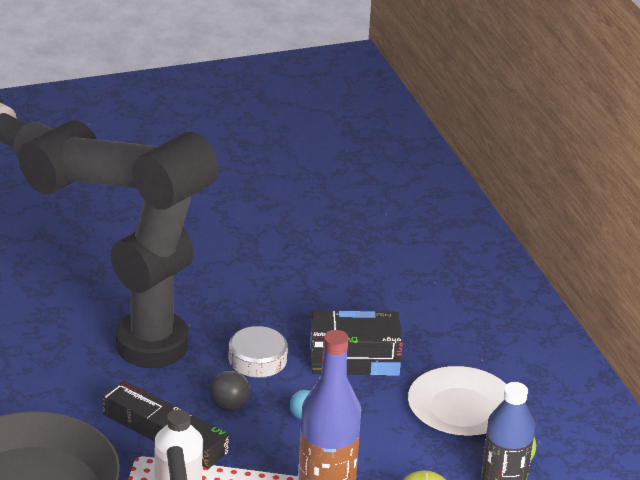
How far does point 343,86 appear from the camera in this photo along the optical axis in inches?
143.67

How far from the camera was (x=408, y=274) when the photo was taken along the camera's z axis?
3.191m

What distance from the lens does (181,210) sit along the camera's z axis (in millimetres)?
2817

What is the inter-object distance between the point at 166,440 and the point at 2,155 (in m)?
0.900

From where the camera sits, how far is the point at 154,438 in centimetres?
283.1

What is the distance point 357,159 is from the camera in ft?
11.334

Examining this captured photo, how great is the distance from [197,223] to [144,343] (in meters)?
0.367

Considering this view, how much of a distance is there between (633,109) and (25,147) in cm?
85.2

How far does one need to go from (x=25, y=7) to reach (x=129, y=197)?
1.993 metres

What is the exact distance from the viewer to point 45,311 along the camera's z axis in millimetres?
3069

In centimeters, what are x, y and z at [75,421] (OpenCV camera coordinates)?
(-33.4, 24.8, 279.8)

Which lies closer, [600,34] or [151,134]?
[600,34]

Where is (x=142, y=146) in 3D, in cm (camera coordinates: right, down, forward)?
(-24.4, -12.8, 281.6)

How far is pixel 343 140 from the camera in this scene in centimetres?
350.2

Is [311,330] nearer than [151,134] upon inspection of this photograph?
Yes

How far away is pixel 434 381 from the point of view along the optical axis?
2.958 meters

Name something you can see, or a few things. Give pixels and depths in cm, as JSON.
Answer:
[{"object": "bottle", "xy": [180, 438], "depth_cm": 267.4}, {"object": "plate", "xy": [456, 399], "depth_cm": 293.9}]

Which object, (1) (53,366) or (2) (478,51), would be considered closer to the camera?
(1) (53,366)
